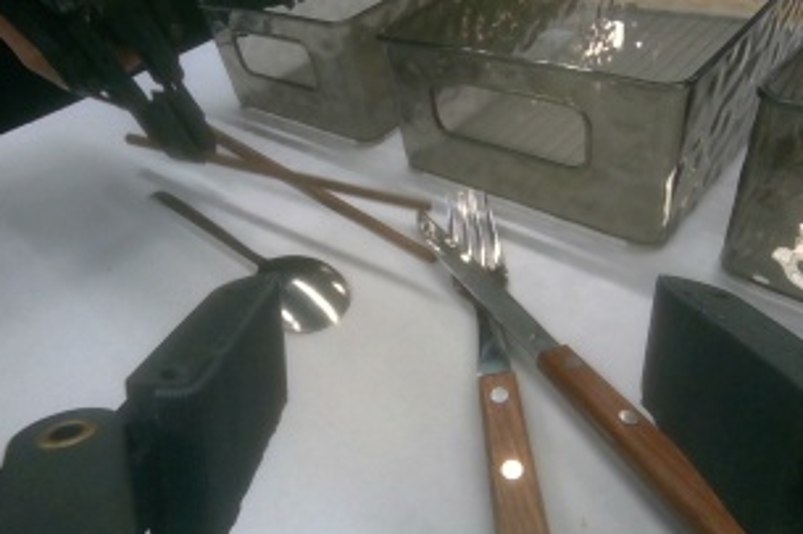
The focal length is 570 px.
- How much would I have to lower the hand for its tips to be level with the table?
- around 95 mm
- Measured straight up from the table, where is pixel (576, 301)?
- around 0 mm
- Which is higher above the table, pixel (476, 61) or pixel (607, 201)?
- pixel (476, 61)
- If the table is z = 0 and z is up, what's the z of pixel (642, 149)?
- around 50 mm
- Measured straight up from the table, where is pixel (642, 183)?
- around 34 mm
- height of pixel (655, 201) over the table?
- around 26 mm
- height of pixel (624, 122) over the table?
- around 60 mm
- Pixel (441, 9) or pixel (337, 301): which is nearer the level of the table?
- pixel (337, 301)
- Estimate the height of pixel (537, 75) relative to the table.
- around 72 mm
